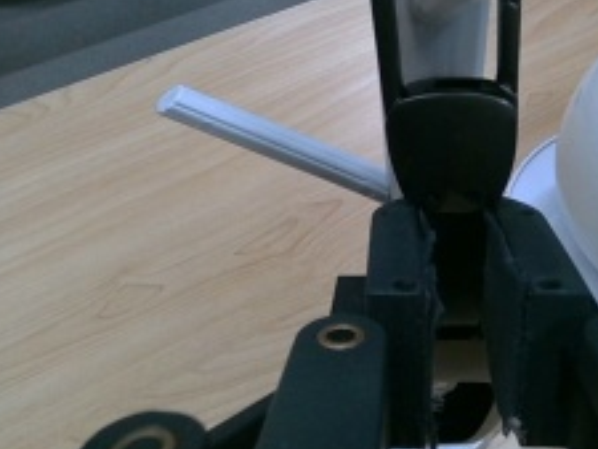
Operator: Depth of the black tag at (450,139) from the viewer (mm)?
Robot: 103 millimeters
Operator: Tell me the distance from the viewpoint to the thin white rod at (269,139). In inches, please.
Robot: 4.7 inches
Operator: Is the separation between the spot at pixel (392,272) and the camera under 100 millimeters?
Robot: Yes
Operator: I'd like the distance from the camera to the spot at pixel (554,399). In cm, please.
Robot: 7.7 centimeters
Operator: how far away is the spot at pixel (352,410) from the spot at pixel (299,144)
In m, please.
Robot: 0.070 meters
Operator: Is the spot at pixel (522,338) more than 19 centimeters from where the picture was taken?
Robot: No
